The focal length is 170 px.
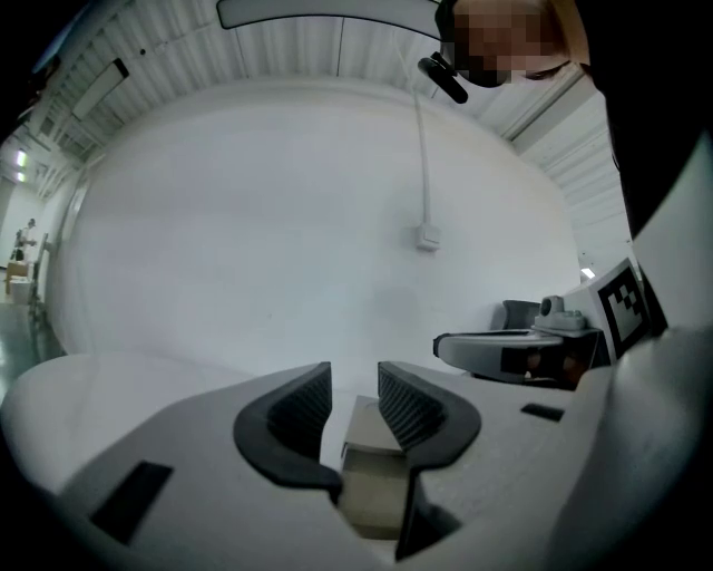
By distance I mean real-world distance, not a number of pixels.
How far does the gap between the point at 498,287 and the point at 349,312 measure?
733 mm

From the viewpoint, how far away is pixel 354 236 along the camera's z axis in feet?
1.966

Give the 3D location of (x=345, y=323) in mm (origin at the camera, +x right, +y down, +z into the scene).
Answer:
(-38, 139, 547)

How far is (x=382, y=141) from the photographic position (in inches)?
27.51

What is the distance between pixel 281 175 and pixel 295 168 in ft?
0.223

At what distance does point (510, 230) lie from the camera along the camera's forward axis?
2.468ft

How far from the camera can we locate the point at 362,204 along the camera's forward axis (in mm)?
625

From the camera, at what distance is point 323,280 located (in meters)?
0.559

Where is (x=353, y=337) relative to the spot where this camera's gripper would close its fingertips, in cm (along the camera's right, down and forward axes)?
(-2.0, 13.0, 43.4)

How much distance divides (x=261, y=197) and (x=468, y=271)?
3.014 feet

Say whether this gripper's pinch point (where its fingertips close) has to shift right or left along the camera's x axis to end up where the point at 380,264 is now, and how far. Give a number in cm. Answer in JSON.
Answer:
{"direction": "right", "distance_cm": 7.6}

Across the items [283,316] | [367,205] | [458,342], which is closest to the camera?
[458,342]

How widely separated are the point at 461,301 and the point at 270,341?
74.3 centimetres

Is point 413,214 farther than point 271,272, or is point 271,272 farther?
point 413,214

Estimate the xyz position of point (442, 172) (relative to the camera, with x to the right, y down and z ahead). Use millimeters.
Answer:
(442, -570, 721)

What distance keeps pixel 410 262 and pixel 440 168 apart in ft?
1.883

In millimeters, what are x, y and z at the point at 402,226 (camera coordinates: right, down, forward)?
(181, -220, 635)

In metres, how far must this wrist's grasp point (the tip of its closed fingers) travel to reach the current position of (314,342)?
0.460

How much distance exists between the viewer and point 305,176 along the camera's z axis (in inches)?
24.07

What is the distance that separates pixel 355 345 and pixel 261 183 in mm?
736

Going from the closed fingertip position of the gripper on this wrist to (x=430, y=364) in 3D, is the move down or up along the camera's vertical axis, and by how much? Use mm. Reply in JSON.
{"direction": "down", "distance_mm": 258}

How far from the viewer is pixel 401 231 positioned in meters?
0.631

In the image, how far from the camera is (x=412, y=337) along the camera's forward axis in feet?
1.894

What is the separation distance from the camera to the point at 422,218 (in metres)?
0.656

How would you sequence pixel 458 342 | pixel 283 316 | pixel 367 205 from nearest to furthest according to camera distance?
1. pixel 458 342
2. pixel 283 316
3. pixel 367 205

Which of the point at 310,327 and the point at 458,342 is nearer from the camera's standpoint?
the point at 458,342

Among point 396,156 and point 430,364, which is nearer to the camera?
point 430,364
